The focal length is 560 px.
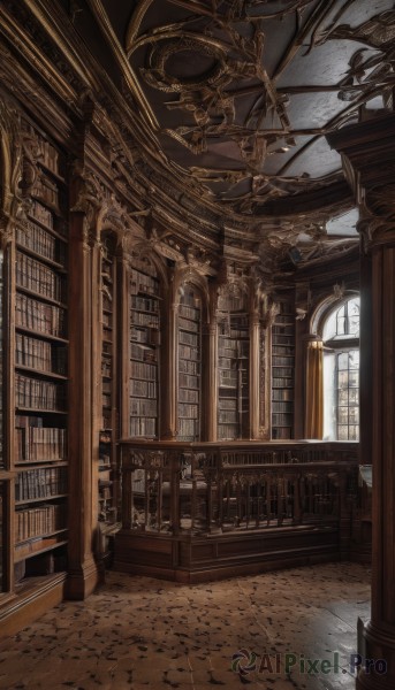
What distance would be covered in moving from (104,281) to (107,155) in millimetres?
1319

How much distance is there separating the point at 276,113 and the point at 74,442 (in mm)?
3631

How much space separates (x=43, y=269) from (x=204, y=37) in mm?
2145

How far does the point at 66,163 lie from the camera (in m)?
4.63

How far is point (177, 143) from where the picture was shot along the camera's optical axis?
19.6 ft

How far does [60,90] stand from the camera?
13.8ft

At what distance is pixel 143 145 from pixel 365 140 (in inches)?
138

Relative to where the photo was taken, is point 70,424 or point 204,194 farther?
point 204,194

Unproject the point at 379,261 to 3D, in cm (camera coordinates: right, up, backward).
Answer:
(96, 44, -293)

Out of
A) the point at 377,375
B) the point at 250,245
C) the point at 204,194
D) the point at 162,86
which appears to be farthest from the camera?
the point at 250,245

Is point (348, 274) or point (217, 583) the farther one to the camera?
point (348, 274)

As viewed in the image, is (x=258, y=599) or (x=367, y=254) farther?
(x=258, y=599)

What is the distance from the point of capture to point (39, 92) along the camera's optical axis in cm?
396

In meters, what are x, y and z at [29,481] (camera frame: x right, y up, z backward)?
(-1.19, -0.97, -3.94)

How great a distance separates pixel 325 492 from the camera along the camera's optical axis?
604cm

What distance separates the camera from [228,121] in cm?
549

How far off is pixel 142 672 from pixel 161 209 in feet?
17.0

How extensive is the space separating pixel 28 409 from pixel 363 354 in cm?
228

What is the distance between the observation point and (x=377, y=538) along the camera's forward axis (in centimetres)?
289

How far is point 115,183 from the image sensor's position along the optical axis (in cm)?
561

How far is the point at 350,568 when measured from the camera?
544 cm

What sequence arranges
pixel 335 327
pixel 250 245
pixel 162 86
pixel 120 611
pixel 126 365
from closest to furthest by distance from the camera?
pixel 120 611
pixel 162 86
pixel 126 365
pixel 250 245
pixel 335 327

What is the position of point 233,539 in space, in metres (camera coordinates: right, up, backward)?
(0.33, -1.80, -5.14)
